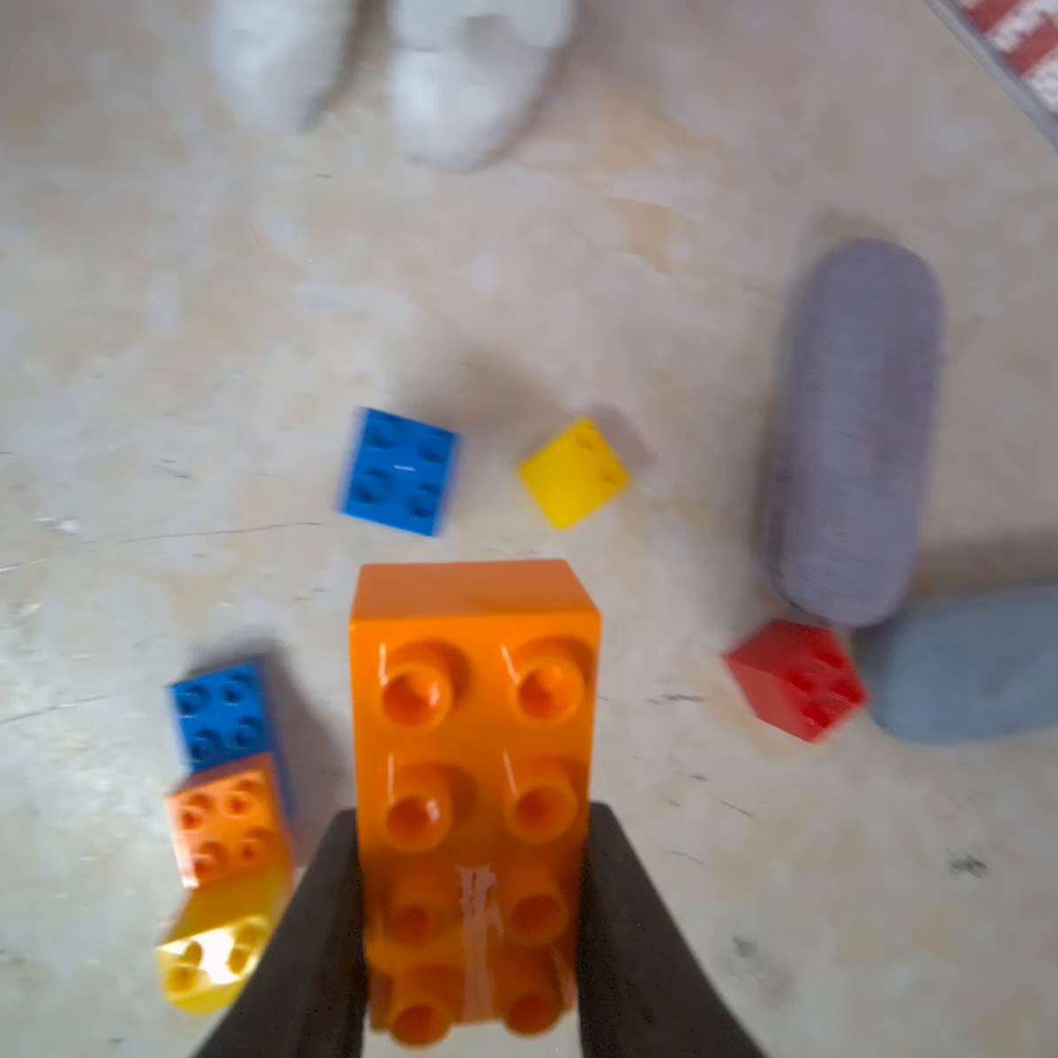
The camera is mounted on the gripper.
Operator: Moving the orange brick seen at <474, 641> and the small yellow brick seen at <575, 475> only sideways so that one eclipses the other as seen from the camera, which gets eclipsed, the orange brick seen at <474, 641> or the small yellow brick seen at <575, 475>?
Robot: the small yellow brick
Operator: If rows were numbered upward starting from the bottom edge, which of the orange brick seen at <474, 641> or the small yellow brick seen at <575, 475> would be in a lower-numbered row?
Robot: the orange brick
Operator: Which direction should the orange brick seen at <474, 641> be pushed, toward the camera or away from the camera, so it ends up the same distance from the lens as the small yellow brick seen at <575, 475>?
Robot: away from the camera
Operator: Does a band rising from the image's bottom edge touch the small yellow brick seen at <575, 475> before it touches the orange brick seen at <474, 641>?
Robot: no
